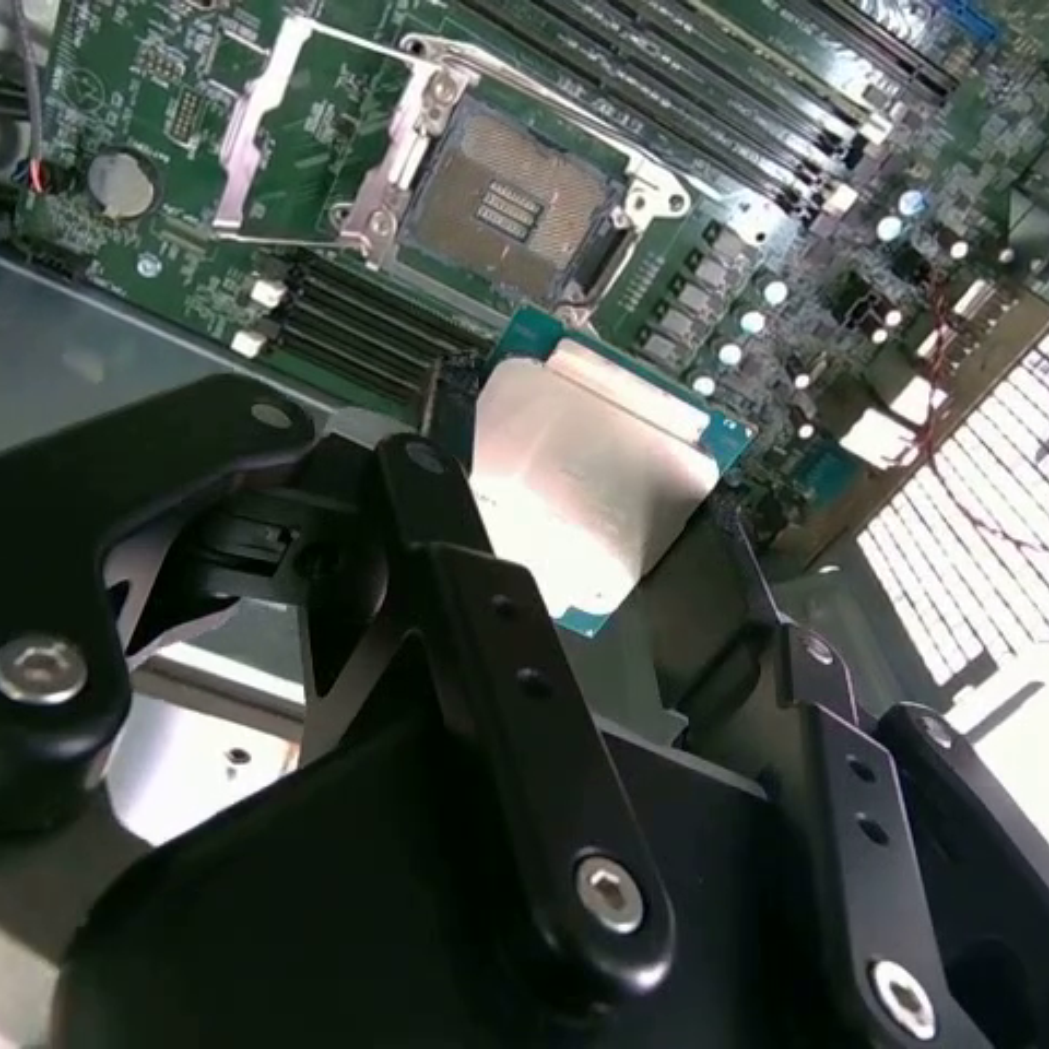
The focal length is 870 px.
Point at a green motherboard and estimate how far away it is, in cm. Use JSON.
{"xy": [744, 191], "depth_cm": 28.1}
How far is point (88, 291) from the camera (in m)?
0.30
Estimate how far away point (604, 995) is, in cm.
5.9
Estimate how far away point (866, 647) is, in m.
0.28
